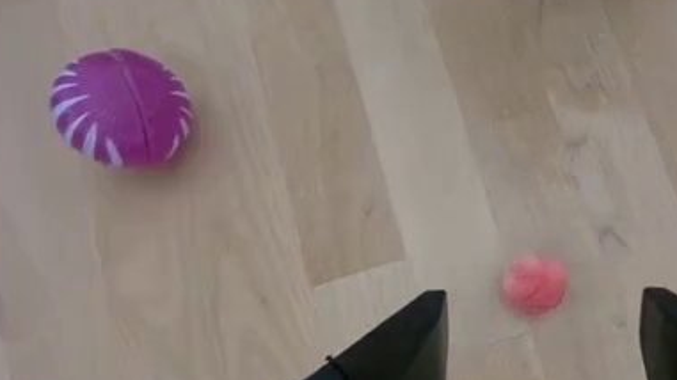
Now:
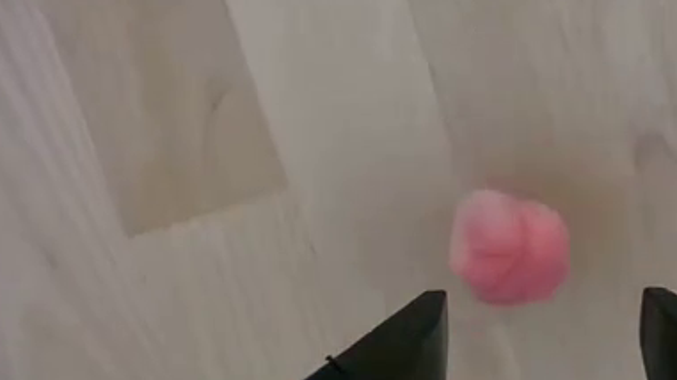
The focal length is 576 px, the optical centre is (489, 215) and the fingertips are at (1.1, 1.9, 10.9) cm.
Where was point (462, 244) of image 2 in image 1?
[511, 272]
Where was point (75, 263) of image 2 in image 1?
[277, 302]
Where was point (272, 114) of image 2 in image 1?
[400, 218]
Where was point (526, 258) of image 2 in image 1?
[546, 281]
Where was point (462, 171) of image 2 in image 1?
[506, 249]
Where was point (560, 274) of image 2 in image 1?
[564, 292]
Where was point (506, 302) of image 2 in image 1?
[533, 313]
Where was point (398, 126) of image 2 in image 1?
[470, 225]
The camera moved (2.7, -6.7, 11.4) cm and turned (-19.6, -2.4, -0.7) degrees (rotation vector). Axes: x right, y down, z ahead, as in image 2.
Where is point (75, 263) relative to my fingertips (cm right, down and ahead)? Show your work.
Same point in image 1: (277, 302)
Lens distortion: small
Without the rotation = (277, 302) rotated by (19.6, 2.4, 0.7) degrees = (303, 101)
Shift in x = 303 - 75 = 228 px
Pixels from centre = 303 - 489 = -186 px
Depth = (focal length * move right - pixels from centre * move ahead) / shift = (576 * 2.7 - (-186) * 11.4) / 228 = (1555.2 - (-2120.4)) / 228 = 3675.6 / 228 = 16.1 cm
Right of the camera = (x - centre x) * depth / focal length = (75 - 489) * 16.1 / 576 = -11.6 cm
Down from the camera = (y - centre y) * depth / focal length = (263 - 215) * 16.1 / 576 = 1.3 cm
From the fingertips = (right, down, depth) - fingertips = (-11.6, 1.3, 16.1) - (1.1, 1.9, 10.9) = (-12.7, -0.6, 5.2) cm
Is that point where the fingertips would close? no
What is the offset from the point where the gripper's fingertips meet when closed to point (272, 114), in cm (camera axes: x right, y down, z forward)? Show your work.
Same point in image 1: (400, 218)
Lens distortion: small
Without the rotation = (400, 218) rotated by (19.6, 2.4, 0.7) degrees = (421, 13)
Shift in x = 421 - 272 = 149 px
Pixels from centre = 421 - 489 = -68 px
Depth = (focal length * move right - pixels from centre * move ahead) / shift = (576 * 2.7 - (-68) * 11.4) / 149 = (1555.2 - (-775.2)) / 149 = 2330.4 / 149 = 15.6 cm
Right of the camera = (x - centre x) * depth / focal length = (272 - 489) * 15.6 / 576 = -5.9 cm
Down from the camera = (y - centre y) * depth / focal length = (114 - 215) * 15.6 / 576 = -2.7 cm
From the fingertips = (right, down, depth) - fingertips = (-5.9, -2.7, 15.6) - (1.1, 1.9, 10.9) = (-7.0, -4.6, 4.7) cm
Is that point where the fingertips would close? no
